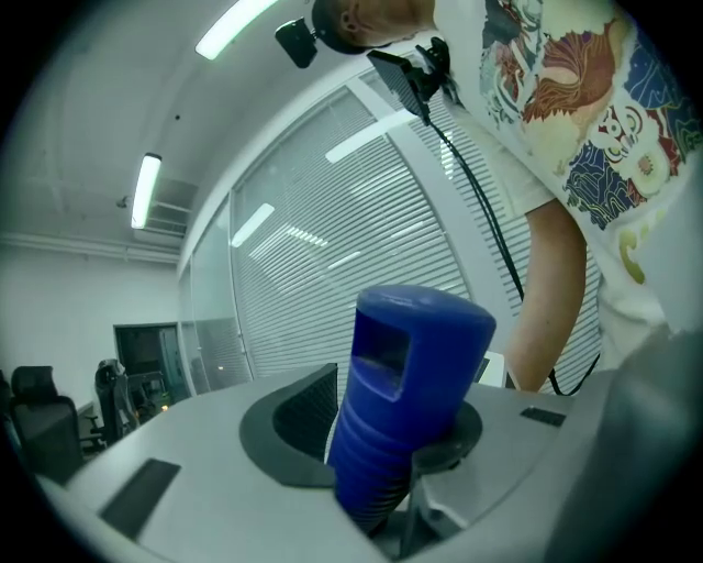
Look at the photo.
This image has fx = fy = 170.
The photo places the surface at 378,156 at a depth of 635 mm.
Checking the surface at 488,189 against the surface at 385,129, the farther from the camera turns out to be the surface at 385,129.
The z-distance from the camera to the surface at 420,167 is 532 mm.
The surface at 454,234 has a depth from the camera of 488 mm.
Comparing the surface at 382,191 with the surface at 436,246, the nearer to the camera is the surface at 436,246.
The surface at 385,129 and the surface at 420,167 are 340 mm apart.
